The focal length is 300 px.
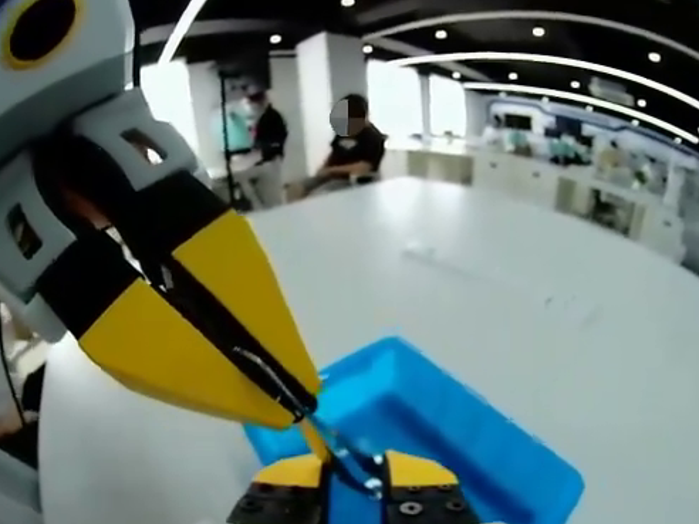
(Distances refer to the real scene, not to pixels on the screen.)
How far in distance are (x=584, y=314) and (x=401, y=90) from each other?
4986 millimetres

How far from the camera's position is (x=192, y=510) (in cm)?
12.9

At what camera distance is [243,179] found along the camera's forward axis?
200.9cm

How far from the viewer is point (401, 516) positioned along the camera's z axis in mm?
53

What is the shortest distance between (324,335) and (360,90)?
3964mm

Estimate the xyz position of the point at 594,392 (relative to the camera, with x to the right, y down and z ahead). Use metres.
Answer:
(0.231, 0.111, 0.192)

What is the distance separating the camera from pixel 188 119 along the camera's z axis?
2.938 m

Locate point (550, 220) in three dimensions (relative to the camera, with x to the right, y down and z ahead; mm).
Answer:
(513, -125, 650)

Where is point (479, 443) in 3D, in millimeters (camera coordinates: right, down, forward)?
(82, 110, 149)

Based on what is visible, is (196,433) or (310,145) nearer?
(196,433)

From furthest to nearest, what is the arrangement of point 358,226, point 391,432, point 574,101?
1. point 574,101
2. point 358,226
3. point 391,432

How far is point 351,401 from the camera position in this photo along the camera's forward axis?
0.204 m

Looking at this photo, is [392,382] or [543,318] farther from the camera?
[543,318]

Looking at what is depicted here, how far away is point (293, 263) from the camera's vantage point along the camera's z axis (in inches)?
18.12

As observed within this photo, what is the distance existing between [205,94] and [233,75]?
2.021 metres

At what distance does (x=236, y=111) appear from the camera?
155.1cm

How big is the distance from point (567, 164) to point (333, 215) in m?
4.579

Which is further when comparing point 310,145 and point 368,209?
point 310,145

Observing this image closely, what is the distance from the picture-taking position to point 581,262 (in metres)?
0.436

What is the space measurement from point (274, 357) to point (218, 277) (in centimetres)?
2.2

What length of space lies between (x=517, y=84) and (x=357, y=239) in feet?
18.548

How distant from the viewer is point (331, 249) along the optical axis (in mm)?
501

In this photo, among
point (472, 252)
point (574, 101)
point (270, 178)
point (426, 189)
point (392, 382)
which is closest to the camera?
point (392, 382)
